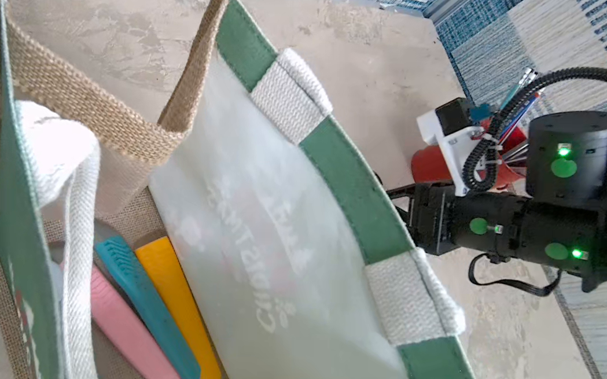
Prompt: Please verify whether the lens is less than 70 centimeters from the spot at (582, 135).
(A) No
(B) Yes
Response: (B)

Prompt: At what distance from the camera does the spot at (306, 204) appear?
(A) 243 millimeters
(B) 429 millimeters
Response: (A)

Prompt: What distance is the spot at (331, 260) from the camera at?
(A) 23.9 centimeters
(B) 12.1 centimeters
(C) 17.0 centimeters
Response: (A)

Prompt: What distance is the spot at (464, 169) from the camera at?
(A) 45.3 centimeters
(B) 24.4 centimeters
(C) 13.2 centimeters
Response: (A)

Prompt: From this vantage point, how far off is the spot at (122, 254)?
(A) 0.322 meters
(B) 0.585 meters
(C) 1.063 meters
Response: (A)

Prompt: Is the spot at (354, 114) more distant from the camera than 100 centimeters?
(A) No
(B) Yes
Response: (A)

